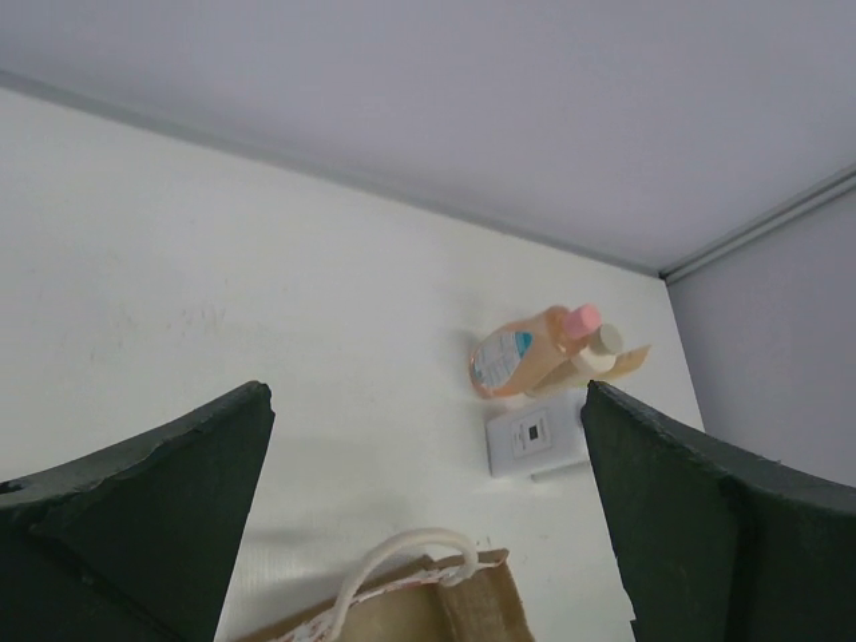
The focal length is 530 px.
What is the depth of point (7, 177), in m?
0.526
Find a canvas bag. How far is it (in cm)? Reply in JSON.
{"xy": [459, 598], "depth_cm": 51.8}
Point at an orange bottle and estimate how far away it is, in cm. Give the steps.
Location: (522, 353)
Opposite edges: (515, 321), (552, 370)
Span in pixels = √((552 − 515)² + (370 − 321)²) = 61 px
Real span ≈ 7.4 cm
Depth = focal length × real span ÷ span in pixels = 530 × 7.4 ÷ 61 = 64.3 cm
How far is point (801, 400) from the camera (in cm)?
81.9
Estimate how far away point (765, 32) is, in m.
0.569
